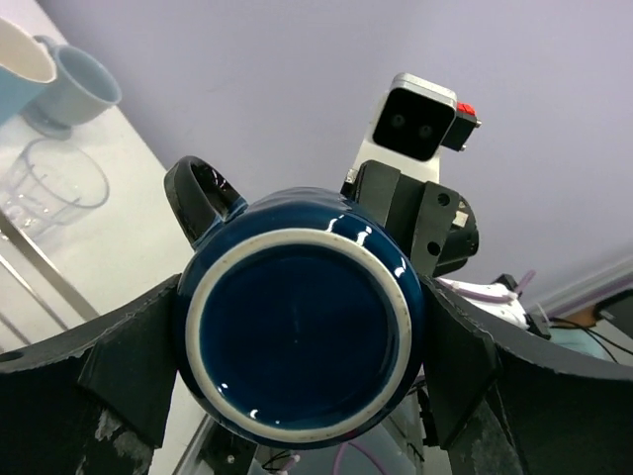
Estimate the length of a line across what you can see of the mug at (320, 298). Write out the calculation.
True size: about 7.9 cm
Endpoints: (174, 306), (421, 293)
Apparent size = sqrt((421 - 174)^2 + (306 - 293)^2) = 247 px
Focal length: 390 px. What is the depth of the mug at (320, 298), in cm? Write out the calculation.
Depth = focal length * true size / apparent size = 390 * 7.9 / 247 = 12.5 cm
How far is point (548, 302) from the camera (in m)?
0.732
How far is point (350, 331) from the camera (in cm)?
12.2
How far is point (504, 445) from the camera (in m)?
0.078
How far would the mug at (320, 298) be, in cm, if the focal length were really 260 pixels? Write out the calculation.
Depth = focal length * true size / apparent size = 260 * 7.9 / 247 = 8.3 cm
